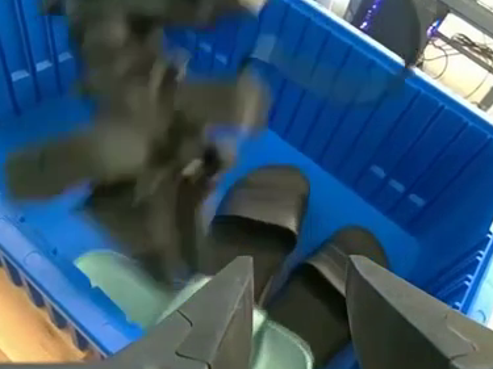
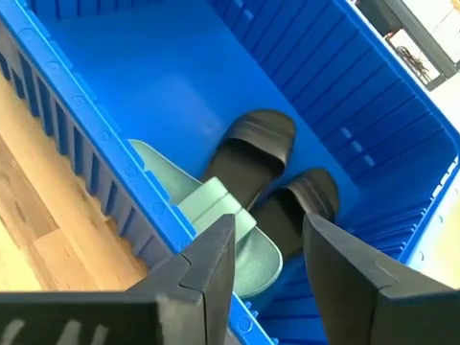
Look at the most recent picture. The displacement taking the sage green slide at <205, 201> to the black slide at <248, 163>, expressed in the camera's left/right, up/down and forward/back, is 5.0 cm to the right, 4.7 cm up and 12.6 cm forward.
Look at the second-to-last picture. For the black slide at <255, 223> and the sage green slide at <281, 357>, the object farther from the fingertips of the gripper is the black slide.
